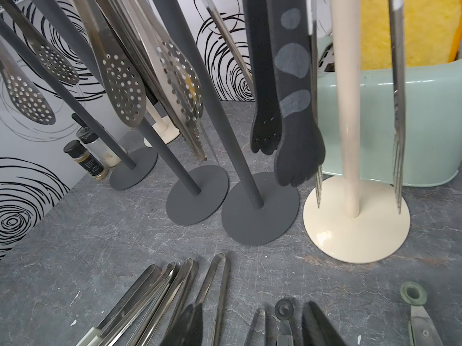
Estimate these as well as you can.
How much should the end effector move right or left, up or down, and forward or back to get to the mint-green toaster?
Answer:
right 18.7 cm, up 6.4 cm and forward 17.4 cm
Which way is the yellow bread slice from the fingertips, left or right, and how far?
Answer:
right 16.9 cm
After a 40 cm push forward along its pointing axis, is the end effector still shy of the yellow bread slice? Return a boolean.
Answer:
false
